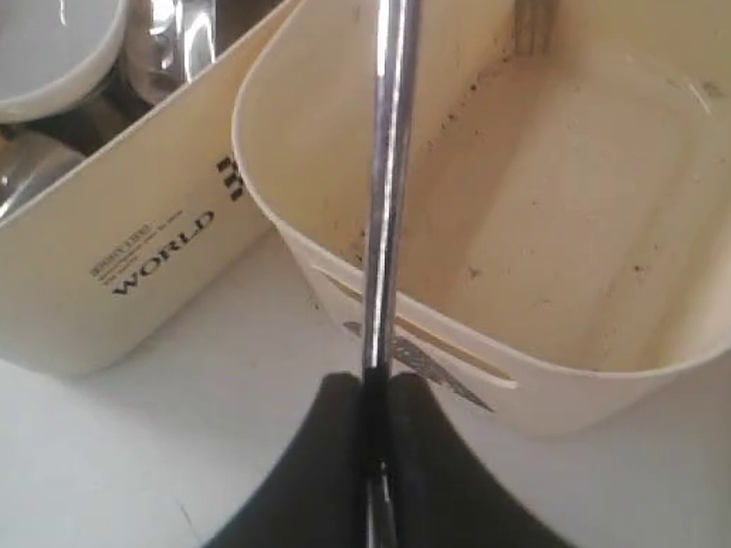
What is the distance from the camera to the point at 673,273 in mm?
351

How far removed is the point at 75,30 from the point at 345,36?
13.2 cm

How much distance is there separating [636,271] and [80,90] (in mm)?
279

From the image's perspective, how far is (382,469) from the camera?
0.096 metres

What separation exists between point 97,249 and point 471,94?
234 millimetres

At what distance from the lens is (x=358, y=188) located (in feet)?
1.161

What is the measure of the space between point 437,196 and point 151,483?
203mm

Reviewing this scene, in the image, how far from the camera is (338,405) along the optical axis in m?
0.112

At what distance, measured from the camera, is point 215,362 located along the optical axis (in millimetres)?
345

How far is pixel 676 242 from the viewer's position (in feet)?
1.178

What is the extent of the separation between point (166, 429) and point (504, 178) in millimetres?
218

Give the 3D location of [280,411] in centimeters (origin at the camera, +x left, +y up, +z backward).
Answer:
(4.0, -6.5, -33.1)

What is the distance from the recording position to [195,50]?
0.301 meters

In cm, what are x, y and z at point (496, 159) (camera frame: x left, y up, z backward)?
(-7.3, 6.4, -39.1)

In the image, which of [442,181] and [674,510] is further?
[442,181]

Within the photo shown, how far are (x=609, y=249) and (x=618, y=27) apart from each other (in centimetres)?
12.3

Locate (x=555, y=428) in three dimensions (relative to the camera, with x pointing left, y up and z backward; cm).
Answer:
(-7.9, -6.4, -29.5)

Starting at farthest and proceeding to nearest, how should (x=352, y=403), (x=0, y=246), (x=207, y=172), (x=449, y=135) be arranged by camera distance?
(x=449, y=135) > (x=207, y=172) > (x=0, y=246) > (x=352, y=403)

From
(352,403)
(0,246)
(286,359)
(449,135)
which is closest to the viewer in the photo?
(352,403)

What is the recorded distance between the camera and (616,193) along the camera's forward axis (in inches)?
14.82

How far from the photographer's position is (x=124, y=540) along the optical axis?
31.0 cm

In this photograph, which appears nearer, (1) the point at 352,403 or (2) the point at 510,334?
(1) the point at 352,403

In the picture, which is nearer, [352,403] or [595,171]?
[352,403]
